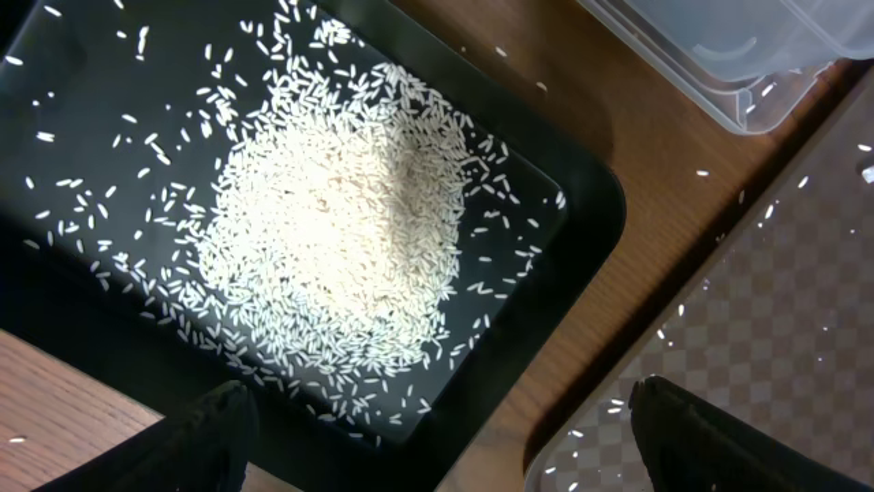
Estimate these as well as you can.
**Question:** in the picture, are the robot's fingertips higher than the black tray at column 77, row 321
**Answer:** No.

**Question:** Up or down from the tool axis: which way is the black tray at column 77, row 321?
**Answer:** Move the gripper down.

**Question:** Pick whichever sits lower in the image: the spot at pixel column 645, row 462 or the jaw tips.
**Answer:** The spot at pixel column 645, row 462 is lower in the image.

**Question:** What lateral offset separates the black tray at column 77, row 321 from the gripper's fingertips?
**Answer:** From here, 16.0 centimeters left.

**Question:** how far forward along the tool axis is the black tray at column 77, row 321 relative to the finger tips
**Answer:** Close to 8.8 centimeters.

